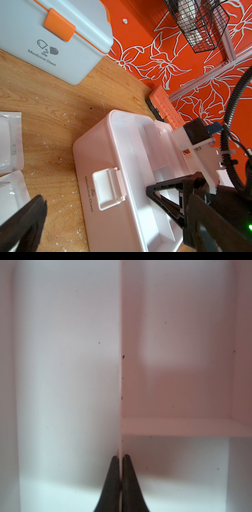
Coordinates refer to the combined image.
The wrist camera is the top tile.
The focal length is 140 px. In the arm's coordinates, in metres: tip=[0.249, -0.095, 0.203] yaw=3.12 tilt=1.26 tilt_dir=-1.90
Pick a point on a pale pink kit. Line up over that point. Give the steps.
Pale pink kit: at (103, 229)
Going straight down, the gripper lands at: (28, 222)
Offset right in the image ~ 0.098 m
Offset up in the image ~ -0.006 m
Image right, in the arm's axes = (cos(yaw), sin(yaw)) = (cos(3.12), sin(3.12)) = (-1.000, 0.022)
Image up, in the arm's axes = (-sin(yaw), cos(yaw)) = (-0.022, -1.000)
Move = offset right * image right + offset up * image up = 0.098 * (-1.000, 0.022) + (-0.006) * (-0.022, -1.000) = (-0.098, 0.008) m
Goal = tip + move = (0.249, -0.095) + (-0.098, 0.008) = (0.151, -0.087) m
Length of the move = sqrt((-0.098)**2 + 0.008**2) = 0.098 m
Lined up before the move (within 0.02 m)? 0.098 >= 0.02, so no
